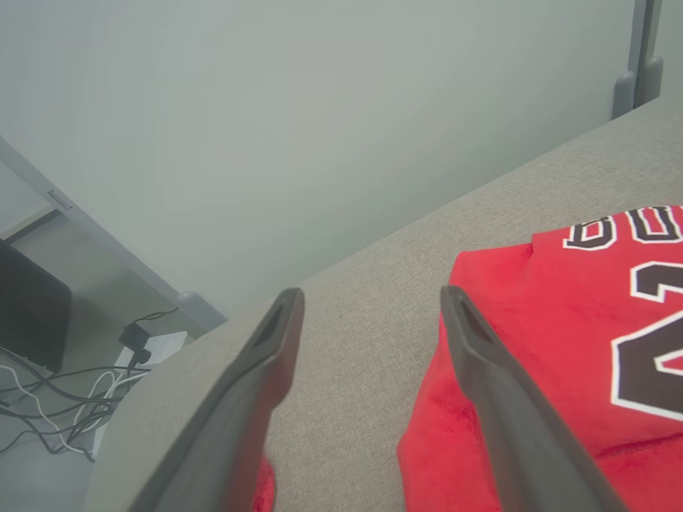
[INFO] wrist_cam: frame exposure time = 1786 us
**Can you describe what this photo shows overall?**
Two grey gripper fingers reach over a grey-beige surface with a piece of red fabric on the right, printed with dark characters outlined in white. Behind the surface is a plain pale panel. At the lower left, a tangle of black and white cables lies near a power strip and a dark object.

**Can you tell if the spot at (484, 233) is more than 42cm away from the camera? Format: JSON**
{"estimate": false}

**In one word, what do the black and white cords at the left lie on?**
Floor

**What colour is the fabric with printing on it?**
Bright red

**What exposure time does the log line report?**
The log line reports an exposure time of 1786 us.

